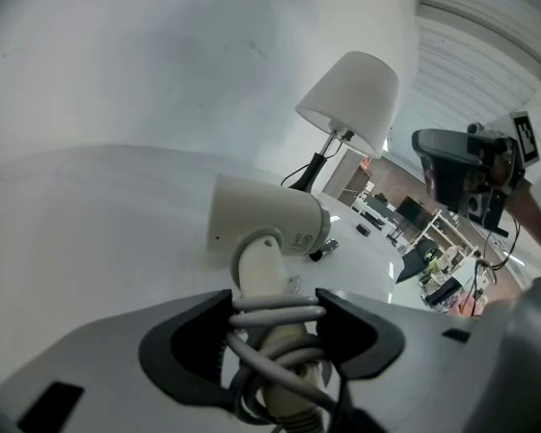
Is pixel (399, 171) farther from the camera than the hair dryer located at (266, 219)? Yes
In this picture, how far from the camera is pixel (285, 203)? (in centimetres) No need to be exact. 13cm.
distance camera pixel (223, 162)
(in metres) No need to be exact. 0.42m from the camera.
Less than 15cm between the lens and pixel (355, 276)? No
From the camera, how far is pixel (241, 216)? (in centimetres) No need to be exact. It's about 12cm away.
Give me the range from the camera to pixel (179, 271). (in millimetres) Approximately 132mm.
